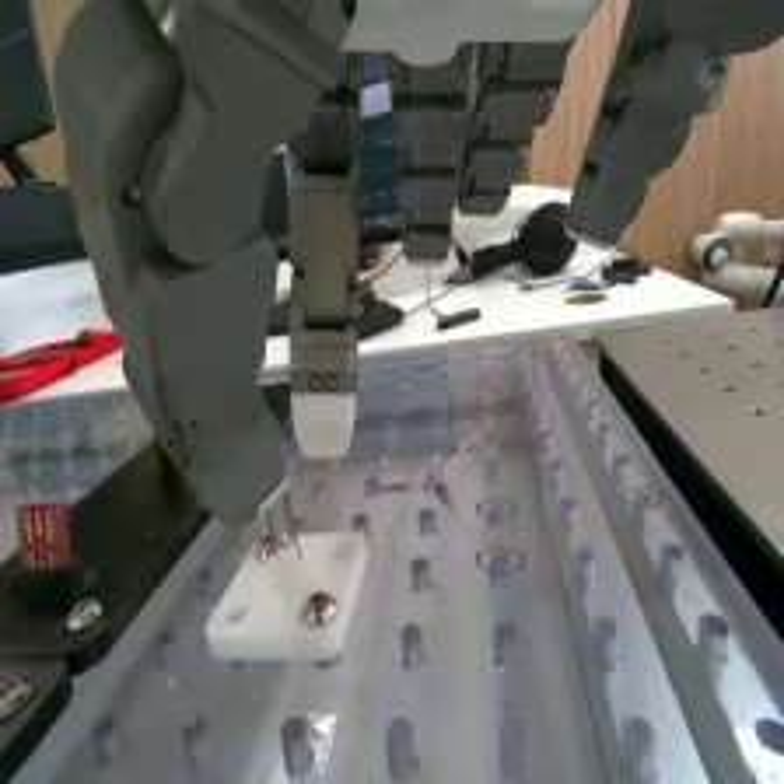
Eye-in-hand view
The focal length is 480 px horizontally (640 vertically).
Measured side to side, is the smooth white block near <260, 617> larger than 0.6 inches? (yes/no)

Yes

